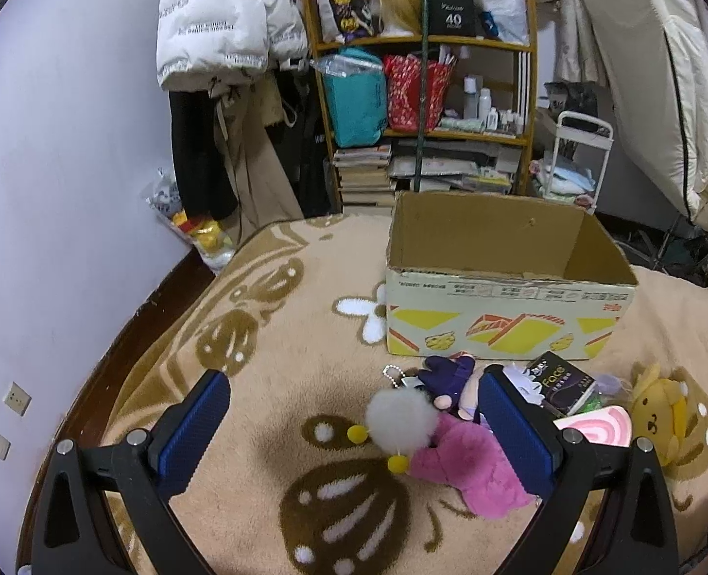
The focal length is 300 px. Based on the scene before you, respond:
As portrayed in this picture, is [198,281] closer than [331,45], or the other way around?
[331,45]

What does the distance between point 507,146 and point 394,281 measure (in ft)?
3.079

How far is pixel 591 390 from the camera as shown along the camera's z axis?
198mm

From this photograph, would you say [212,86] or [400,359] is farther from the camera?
[212,86]

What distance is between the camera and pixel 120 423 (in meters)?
0.262

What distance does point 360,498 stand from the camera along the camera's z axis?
20.1 cm

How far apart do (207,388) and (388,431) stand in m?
0.164

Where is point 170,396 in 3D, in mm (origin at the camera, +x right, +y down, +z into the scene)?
(-222, 132, 297)

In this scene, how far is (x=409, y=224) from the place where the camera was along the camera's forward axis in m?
0.348

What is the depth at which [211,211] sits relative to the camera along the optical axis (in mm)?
927

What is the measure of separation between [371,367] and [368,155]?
0.823 meters

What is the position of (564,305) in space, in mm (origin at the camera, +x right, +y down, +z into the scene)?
(179, 15, 209)

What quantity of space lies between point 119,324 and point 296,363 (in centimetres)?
97.9

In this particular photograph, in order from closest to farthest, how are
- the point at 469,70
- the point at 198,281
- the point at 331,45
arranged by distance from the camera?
the point at 331,45 < the point at 469,70 < the point at 198,281

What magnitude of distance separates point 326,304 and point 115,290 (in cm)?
94.2

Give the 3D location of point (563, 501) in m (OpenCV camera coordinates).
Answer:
(0.045, 0.046, 0.040)

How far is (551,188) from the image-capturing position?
2.378ft

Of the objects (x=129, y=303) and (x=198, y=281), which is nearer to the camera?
(x=129, y=303)

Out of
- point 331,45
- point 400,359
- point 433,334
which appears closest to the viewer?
point 433,334

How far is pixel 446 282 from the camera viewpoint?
21.9 cm

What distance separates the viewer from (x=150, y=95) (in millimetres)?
733

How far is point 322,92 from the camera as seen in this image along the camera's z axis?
804mm

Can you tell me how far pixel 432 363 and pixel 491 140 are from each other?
85.5cm
